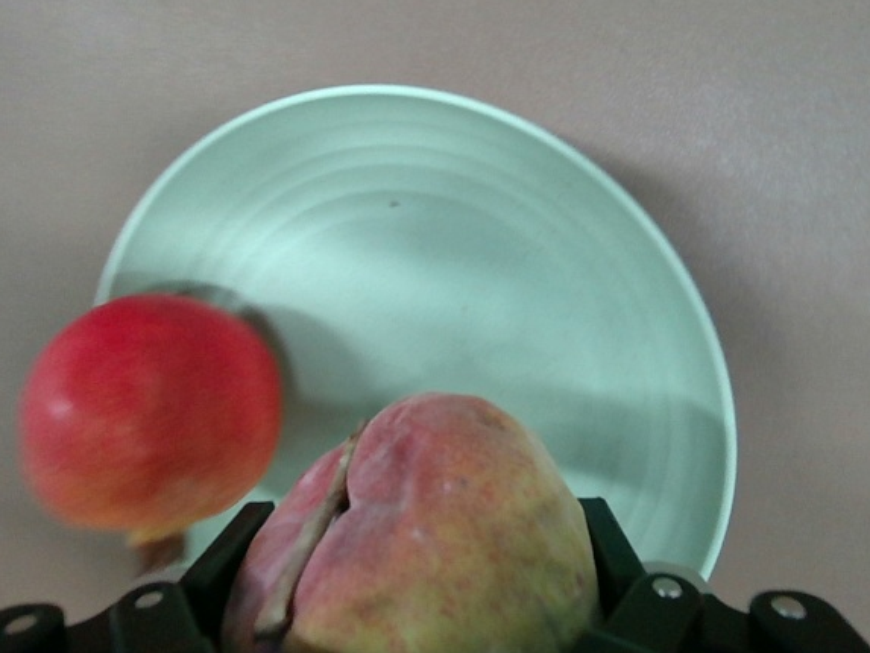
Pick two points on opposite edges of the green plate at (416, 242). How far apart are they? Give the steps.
True size ≈ 20.6 cm
Edge pixels: (110, 255), (722, 358)
Size in pixels = √((722 − 110)² + (358 − 255)²) = 621 px
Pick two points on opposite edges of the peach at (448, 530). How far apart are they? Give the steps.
True size ≈ 6.9 cm
Edge pixels: (261, 530), (586, 530)
Size in pixels = 586 − 261 = 325 px
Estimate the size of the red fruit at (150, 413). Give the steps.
True size ≈ 7.2 cm
Edge pixels: (119, 528), (182, 297)
Size in pixels = √((182 − 119)² + (528 − 297)²) = 239 px
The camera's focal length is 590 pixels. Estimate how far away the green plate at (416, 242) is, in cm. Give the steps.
Depth = focal length × true size / size in pixels = 590 × 20.6 / 621 = 19.6 cm
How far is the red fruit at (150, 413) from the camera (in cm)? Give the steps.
Depth = focal length × true size / size in pixels = 590 × 7.2 / 239 = 17.8 cm
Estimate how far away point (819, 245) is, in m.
0.179
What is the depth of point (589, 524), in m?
0.136
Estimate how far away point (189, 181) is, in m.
0.201
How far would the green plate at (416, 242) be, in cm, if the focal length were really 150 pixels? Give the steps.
Depth = focal length × true size / size in pixels = 150 × 20.6 / 621 = 5.0 cm
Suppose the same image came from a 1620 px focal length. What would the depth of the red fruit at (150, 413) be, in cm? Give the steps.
Depth = focal length × true size / size in pixels = 1620 × 7.2 / 239 = 48.8 cm
